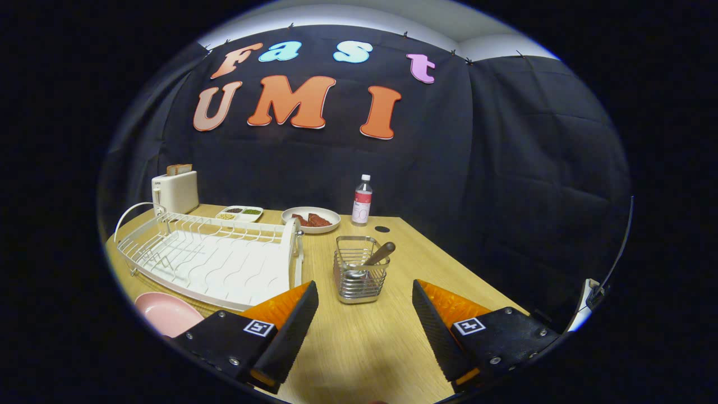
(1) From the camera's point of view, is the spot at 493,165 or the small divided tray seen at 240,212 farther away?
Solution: The spot at 493,165 is more distant.
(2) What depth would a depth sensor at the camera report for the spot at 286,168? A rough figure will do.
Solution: I'd say 26 in.
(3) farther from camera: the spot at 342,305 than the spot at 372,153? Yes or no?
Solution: No.
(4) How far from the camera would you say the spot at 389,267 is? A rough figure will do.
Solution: The depth is 15 in.
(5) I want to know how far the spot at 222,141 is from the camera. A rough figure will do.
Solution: I'd say 22 in.
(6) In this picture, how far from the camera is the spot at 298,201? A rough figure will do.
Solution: The spot at 298,201 sits about 28 in away.
